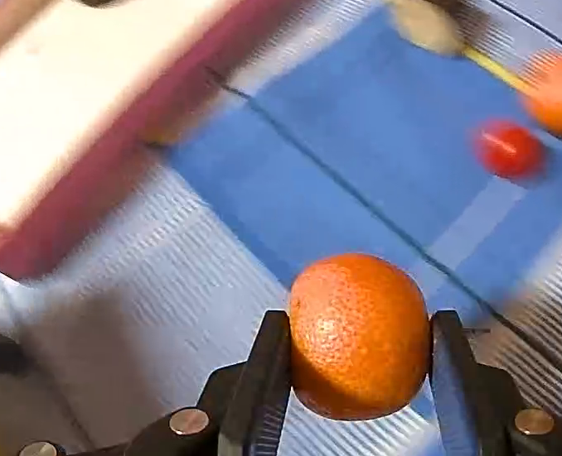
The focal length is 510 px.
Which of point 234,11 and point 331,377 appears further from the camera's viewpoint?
point 234,11

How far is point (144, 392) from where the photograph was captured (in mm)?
194

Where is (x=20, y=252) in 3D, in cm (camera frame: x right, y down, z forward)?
(-11.9, 1.3, 21.1)

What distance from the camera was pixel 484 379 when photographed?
88 millimetres

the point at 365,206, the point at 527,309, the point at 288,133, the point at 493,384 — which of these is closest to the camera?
the point at 493,384

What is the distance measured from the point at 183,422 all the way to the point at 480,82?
22.7 cm

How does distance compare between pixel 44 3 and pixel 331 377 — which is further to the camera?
pixel 44 3

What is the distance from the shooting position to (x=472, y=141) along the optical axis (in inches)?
8.96

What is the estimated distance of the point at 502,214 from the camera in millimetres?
209

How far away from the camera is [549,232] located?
20.2 centimetres

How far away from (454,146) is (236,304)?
0.405ft

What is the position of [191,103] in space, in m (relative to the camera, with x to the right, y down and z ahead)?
(-0.048, -0.064, 0.260)

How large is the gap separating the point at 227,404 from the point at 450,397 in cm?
4.1

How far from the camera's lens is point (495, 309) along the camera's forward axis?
19.1 centimetres

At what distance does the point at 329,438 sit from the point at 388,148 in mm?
132

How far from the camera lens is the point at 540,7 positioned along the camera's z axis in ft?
0.86

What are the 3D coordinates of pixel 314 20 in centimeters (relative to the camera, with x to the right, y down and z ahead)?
(1.7, -11.9, 27.7)

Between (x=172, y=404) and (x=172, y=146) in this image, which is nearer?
(x=172, y=404)

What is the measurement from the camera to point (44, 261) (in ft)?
0.75

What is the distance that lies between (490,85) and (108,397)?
234mm

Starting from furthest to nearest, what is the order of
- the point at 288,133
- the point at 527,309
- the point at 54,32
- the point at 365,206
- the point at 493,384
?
the point at 54,32
the point at 288,133
the point at 365,206
the point at 527,309
the point at 493,384

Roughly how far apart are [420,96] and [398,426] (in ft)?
0.52

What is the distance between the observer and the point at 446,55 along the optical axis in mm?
252
